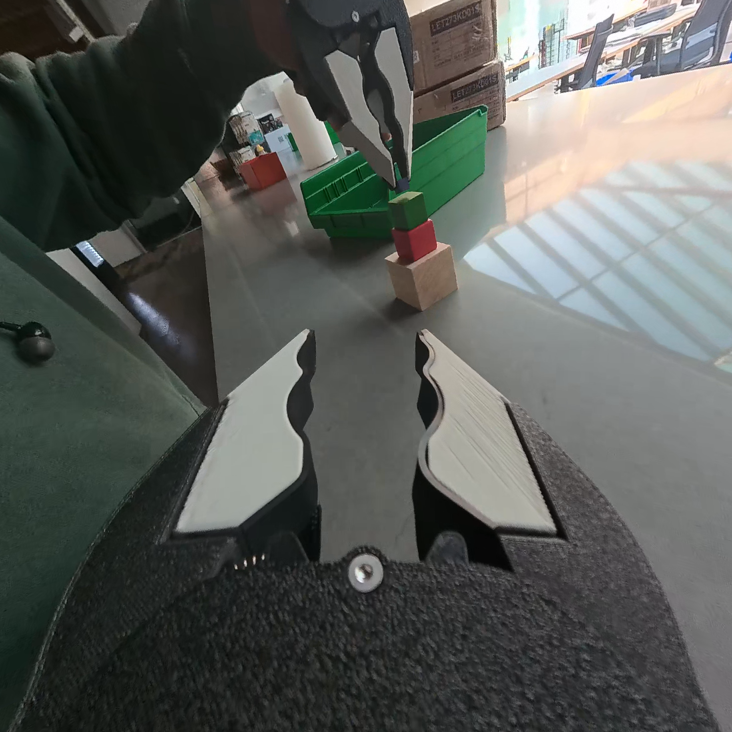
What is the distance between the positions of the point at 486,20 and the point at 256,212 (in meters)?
0.763

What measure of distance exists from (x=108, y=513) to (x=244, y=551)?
167 mm

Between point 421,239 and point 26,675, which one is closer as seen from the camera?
point 26,675

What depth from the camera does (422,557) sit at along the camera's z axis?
173 millimetres

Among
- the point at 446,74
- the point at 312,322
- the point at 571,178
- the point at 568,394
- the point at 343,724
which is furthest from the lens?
the point at 446,74

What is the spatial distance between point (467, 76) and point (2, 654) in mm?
1098

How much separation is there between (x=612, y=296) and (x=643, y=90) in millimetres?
746

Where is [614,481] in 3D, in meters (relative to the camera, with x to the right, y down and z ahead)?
(0.132, 0.062, 0.170)

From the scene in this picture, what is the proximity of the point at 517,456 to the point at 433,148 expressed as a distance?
1.770 ft

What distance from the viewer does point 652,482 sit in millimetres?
164

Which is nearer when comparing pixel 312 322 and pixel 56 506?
pixel 56 506

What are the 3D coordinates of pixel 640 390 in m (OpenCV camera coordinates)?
(0.174, 0.015, 0.202)

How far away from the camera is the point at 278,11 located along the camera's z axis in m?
0.244

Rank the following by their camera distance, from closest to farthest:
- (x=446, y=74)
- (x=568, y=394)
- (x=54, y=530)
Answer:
1. (x=54, y=530)
2. (x=568, y=394)
3. (x=446, y=74)

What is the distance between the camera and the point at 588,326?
0.253m

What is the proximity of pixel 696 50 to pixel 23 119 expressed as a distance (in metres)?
5.017

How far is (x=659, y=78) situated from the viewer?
0.691 m

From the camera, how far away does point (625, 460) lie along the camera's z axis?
0.176m

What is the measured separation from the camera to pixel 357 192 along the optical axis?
0.644 meters

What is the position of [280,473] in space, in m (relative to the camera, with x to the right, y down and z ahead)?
(-0.019, 0.024, 0.072)

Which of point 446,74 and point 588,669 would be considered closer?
point 588,669

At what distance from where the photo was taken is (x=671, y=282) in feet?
0.845

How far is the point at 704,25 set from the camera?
9.132 feet
